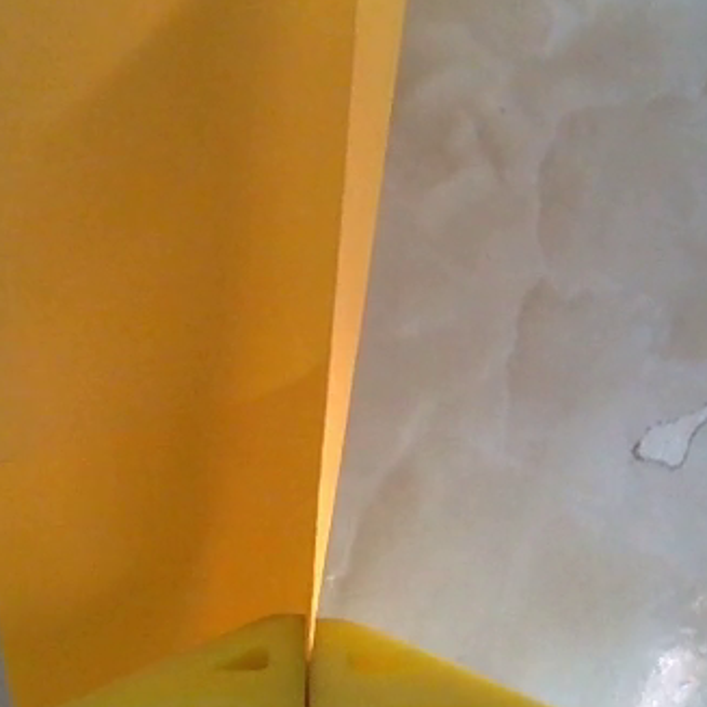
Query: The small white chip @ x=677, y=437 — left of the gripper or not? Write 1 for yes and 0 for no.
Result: 0
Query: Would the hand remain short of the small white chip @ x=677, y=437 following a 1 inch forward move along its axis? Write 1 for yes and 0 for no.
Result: 1
